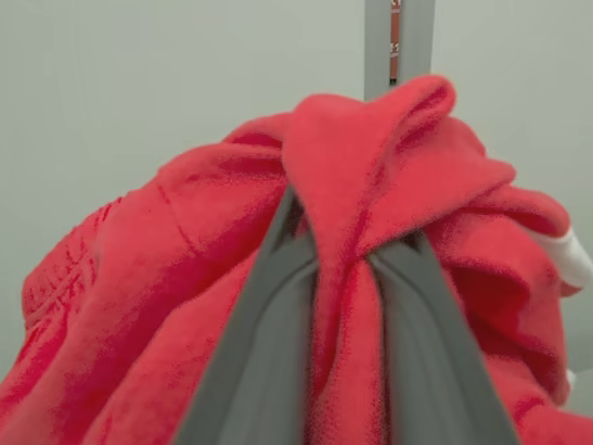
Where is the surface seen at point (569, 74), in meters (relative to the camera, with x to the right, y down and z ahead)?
(0.331, -0.178, 0.606)

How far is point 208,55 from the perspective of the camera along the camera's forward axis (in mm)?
533

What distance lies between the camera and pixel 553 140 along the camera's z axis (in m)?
0.646

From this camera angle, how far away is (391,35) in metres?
0.558

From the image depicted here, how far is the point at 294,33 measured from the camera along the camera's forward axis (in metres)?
0.535

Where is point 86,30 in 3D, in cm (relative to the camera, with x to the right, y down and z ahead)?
(-20.6, -18.7, 50.3)

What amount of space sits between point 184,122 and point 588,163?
51.3 centimetres

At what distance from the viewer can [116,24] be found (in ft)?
1.655

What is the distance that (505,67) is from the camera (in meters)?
0.590

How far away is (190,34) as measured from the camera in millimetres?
519

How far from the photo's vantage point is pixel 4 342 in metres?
0.657

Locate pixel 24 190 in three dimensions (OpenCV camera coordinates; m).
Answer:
(-0.288, -0.035, 0.572)

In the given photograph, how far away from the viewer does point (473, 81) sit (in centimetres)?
59.2
